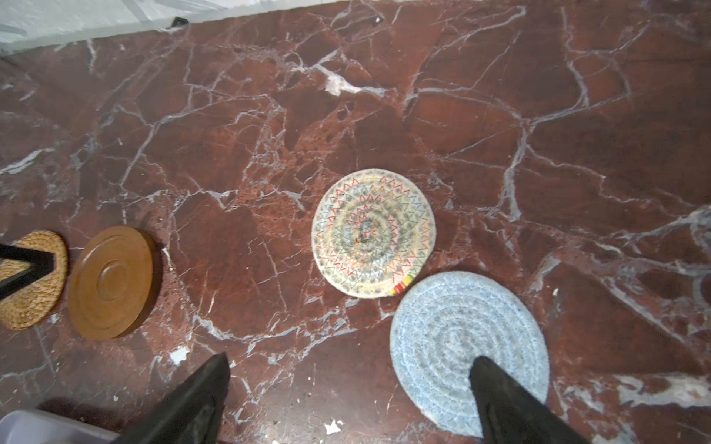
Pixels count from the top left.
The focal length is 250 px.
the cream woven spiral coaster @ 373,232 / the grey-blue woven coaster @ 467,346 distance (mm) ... 107
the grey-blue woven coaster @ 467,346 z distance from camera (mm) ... 184
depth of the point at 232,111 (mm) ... 284
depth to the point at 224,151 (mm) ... 275
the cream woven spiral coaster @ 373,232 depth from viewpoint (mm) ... 217
